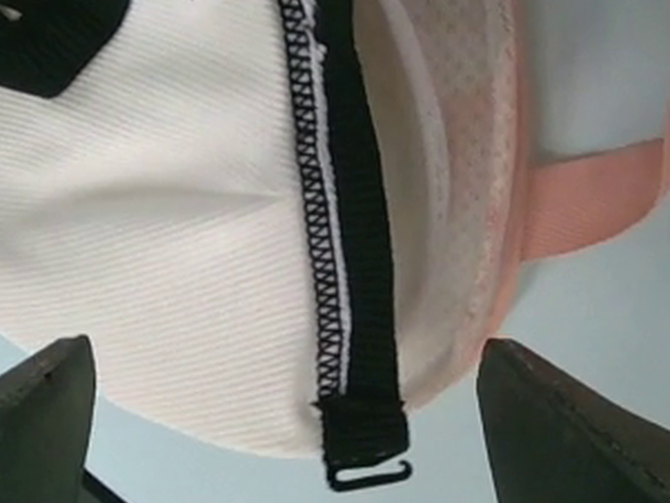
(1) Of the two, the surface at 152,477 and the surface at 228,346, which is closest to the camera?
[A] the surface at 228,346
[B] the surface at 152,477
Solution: A
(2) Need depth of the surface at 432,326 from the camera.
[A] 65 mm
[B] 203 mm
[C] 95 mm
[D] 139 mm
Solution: B
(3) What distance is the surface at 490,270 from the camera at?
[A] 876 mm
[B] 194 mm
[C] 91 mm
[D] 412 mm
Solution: B
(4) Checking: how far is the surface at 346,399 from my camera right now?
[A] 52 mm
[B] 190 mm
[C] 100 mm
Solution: B
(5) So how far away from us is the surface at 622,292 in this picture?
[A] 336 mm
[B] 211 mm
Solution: B
